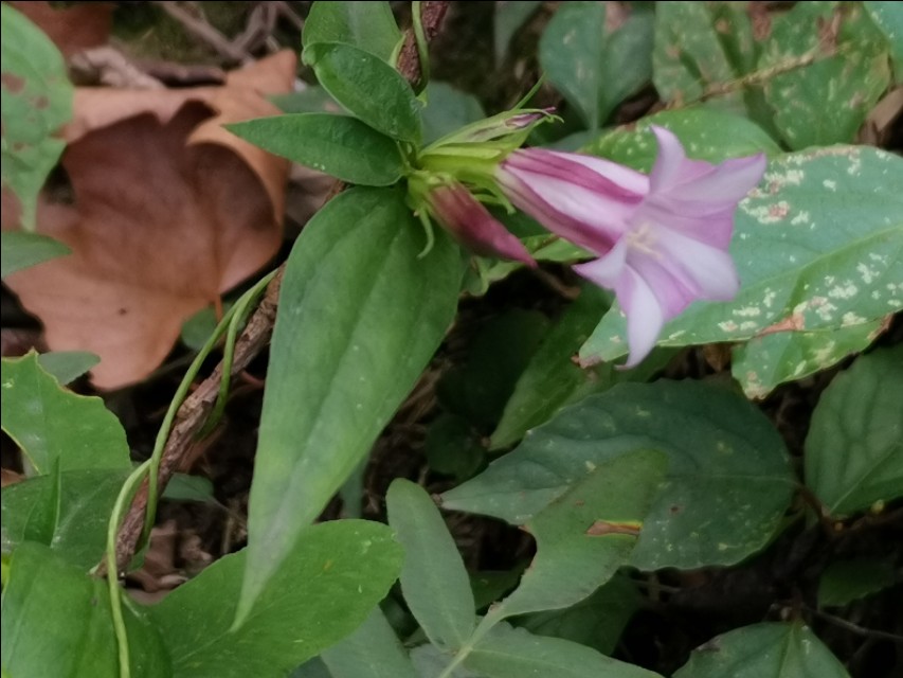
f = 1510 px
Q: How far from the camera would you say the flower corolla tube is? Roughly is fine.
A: That's 24 cm.
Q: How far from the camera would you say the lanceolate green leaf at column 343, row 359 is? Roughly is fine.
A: That's 23 cm.
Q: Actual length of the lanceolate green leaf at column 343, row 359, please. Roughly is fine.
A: It measures roughly 7 cm.
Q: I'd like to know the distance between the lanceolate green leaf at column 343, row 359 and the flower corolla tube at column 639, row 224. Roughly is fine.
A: Around 5 cm, point to point.
